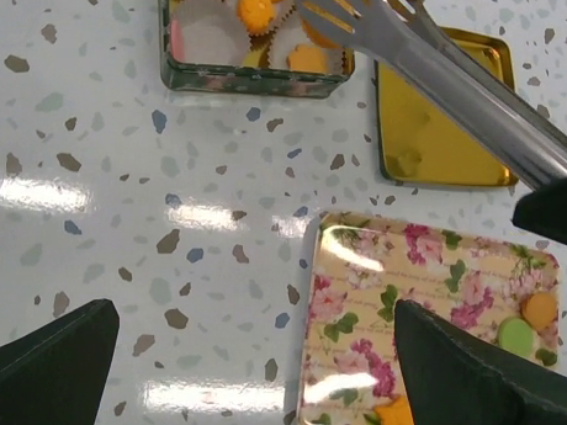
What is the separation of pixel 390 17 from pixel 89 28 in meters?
0.29

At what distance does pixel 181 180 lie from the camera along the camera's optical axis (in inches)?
16.98

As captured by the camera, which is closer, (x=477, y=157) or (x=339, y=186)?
(x=339, y=186)

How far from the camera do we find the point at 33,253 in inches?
15.13

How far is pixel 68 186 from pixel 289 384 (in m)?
0.26

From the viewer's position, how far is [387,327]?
18.48 inches

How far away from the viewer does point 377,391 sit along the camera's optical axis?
0.46m

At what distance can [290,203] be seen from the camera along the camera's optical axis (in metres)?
0.46

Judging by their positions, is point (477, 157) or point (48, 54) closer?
point (48, 54)

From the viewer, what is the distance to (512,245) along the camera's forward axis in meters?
0.52

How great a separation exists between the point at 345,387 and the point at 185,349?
156mm

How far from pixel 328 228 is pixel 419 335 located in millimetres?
346

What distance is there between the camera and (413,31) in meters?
0.25

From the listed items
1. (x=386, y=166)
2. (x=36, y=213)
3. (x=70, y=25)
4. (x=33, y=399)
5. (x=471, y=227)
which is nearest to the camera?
(x=33, y=399)

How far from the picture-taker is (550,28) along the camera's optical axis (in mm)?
606

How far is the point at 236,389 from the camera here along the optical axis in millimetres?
419

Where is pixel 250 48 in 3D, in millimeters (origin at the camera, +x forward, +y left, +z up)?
(448, 30, 151)

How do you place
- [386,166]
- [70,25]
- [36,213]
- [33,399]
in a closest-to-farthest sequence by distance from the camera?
[33,399], [36,213], [70,25], [386,166]

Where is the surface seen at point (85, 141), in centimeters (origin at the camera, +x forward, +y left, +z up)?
(41.0, 16.9, 6.1)

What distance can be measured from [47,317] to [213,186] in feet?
0.58

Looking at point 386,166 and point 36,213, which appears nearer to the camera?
point 36,213

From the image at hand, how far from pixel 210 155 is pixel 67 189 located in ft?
0.41

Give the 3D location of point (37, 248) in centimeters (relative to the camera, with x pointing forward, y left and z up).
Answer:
(38.6, 20.0, -2.9)
